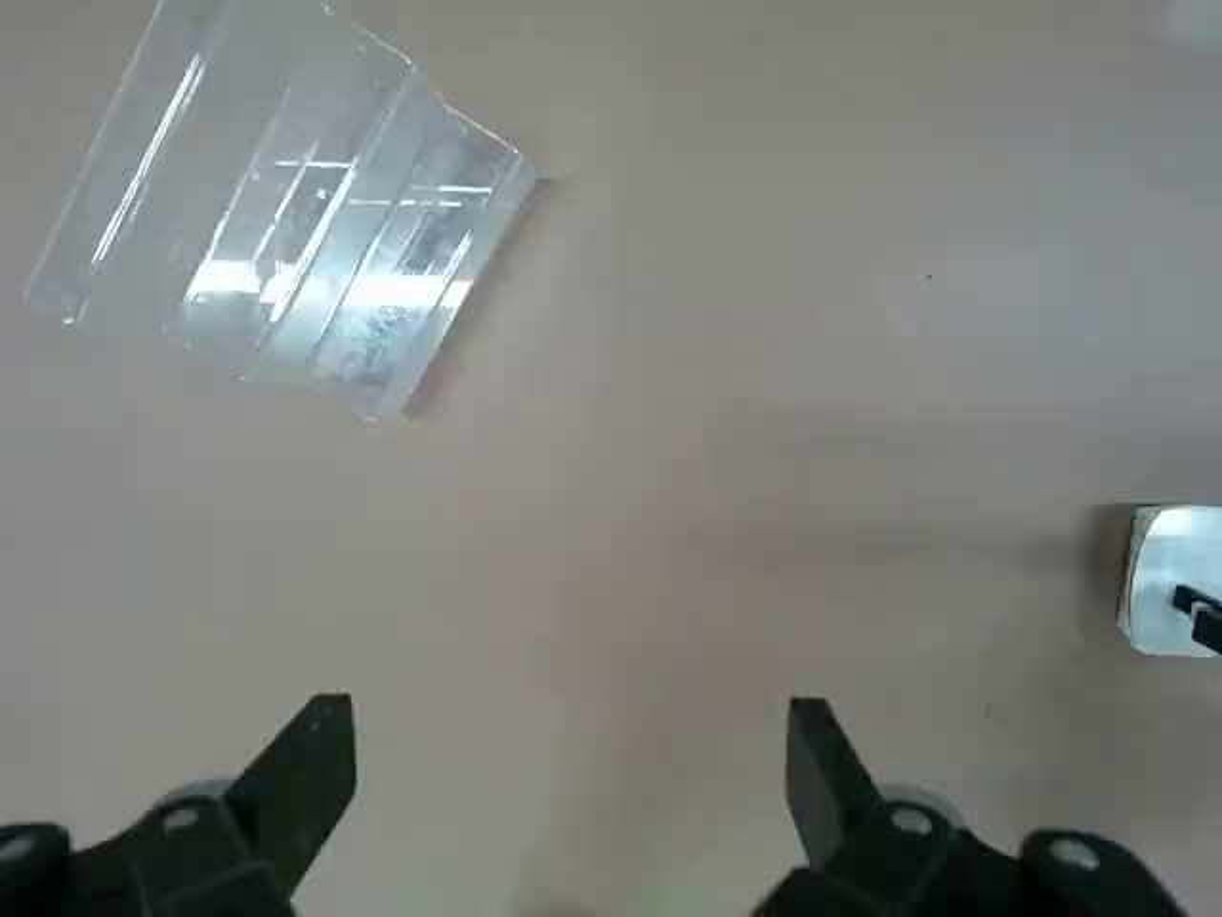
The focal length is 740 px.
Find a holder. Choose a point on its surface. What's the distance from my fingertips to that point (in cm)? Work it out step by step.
Where the fingertips would meet: pixel (575, 709), depth ≈ 15.6 cm
Holder: pixel (287, 230), depth ≈ 59.7 cm
Forward = object depth - fingertip depth = 59.7 - 15.6 = 44.1 cm
Right of the fingertips ≈ -25.7 cm
Down from the fingertips ≈ -24.4 cm
Straight-line distance = √(forward² + right² + down²) = √(44.1² + (-25.7)² + (-24.4)²) = 56.6 cm
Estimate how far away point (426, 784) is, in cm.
69.5
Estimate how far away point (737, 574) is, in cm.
65.6
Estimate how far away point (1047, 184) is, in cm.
59.9
